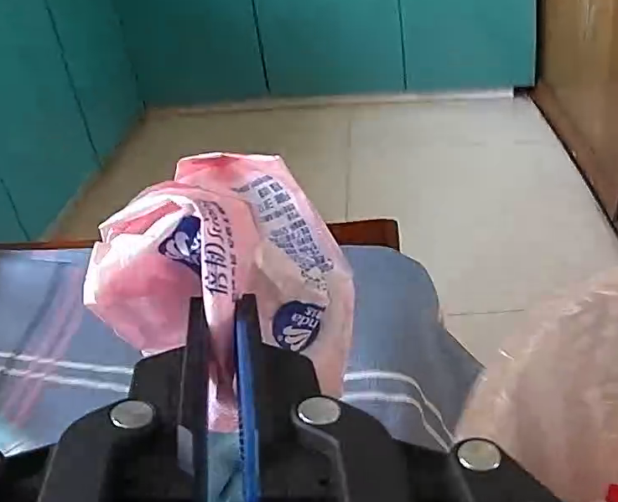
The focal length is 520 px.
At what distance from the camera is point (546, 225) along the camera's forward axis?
1.054 m

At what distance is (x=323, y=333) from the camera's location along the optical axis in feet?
0.476

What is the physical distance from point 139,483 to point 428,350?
0.267 m

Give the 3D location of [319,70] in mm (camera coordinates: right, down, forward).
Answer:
(39, -536, 1486)

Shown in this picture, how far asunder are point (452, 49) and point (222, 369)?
1.497m

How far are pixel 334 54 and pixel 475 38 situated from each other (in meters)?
0.428

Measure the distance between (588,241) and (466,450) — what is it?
42.80 inches

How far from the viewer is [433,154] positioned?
4.306 ft

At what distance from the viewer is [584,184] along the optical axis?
3.745 feet

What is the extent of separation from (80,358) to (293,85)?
4.389 feet

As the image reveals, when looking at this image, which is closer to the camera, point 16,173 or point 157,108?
point 16,173

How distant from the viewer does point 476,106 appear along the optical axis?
58.21 inches

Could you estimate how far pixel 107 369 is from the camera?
1.022ft

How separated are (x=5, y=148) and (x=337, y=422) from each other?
1.086 m

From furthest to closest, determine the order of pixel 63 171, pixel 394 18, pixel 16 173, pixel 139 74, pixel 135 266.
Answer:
pixel 139 74 > pixel 394 18 > pixel 63 171 > pixel 16 173 > pixel 135 266

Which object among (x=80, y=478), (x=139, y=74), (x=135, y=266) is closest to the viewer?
(x=80, y=478)

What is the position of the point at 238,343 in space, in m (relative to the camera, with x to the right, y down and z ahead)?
(-0.014, 0.020, 0.107)

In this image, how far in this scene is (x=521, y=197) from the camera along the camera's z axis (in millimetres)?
1141

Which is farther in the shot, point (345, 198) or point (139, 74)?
point (139, 74)

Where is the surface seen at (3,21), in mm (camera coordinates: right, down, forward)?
(-639, -479, 875)

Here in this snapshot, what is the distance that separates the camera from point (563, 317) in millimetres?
216

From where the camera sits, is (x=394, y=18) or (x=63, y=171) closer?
(x=63, y=171)

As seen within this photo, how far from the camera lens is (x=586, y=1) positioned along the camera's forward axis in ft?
3.244
